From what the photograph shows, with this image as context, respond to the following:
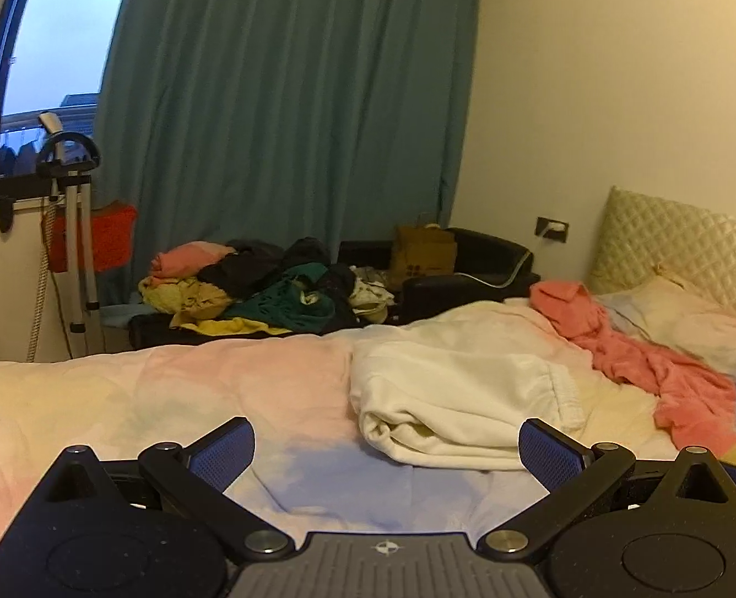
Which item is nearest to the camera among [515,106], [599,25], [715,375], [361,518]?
[361,518]

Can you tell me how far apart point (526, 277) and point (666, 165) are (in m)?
0.809

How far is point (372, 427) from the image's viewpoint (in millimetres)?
539

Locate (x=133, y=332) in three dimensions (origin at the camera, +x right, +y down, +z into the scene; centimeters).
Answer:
(-84.4, 10.8, 129.9)

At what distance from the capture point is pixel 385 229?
207.5 centimetres

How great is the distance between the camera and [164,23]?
128.6cm

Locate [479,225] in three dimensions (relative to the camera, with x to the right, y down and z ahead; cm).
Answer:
(58.2, -39.1, 209.6)

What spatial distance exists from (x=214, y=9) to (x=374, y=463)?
182.4 centimetres

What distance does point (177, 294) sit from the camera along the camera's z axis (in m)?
1.367

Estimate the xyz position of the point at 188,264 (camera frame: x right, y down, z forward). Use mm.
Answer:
(-674, -133, 1441)

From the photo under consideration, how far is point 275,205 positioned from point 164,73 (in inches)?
31.36

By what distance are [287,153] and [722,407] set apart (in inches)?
71.19

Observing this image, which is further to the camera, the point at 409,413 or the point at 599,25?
the point at 599,25

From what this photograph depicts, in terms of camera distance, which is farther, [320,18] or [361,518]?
[320,18]

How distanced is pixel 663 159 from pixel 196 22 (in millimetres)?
1979

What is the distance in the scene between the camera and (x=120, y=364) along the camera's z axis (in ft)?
2.085

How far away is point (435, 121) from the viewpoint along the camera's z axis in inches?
79.56

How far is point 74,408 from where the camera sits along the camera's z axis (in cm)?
50.2

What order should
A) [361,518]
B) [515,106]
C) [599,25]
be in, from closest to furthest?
[361,518], [599,25], [515,106]

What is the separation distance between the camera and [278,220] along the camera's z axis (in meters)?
1.792

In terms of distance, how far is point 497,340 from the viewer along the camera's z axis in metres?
0.901

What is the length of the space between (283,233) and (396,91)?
2.980ft

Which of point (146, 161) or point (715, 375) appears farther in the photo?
point (146, 161)
